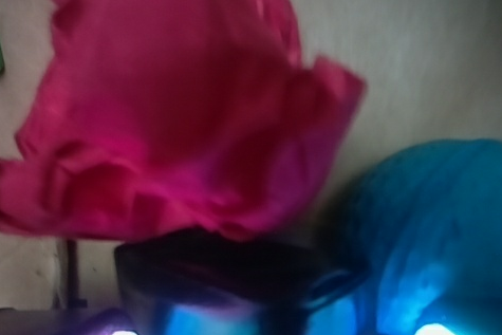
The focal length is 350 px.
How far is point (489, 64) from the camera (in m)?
0.07
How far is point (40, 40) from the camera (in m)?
0.07
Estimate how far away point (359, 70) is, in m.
0.07
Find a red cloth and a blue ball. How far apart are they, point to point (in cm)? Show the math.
Red cloth: pixel (180, 115), depth ≈ 3.0 cm
Blue ball: pixel (452, 218), depth ≈ 4.4 cm
Offset in the image plane ≈ 3.3 cm
Depth offset = 4.4 - 3.0 = 1.4 cm
Distance = √(offset in the image plane² + depth offset²) = √(3.3² + 1.4²) = 3.6 cm
